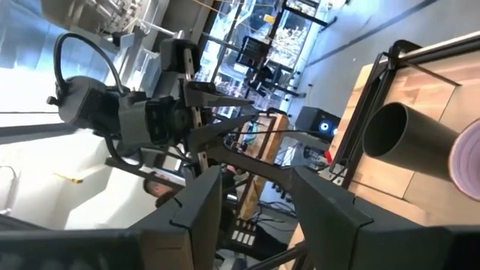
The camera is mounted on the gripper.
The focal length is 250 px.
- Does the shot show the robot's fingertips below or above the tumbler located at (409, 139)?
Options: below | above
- below
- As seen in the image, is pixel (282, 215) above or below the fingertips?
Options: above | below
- below
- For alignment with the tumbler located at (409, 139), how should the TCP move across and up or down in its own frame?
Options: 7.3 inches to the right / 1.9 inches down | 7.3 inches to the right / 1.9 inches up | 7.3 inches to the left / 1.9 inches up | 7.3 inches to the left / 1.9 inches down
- 7.3 inches to the right / 1.9 inches down
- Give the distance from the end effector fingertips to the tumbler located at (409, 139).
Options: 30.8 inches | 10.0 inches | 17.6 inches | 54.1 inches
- 10.0 inches
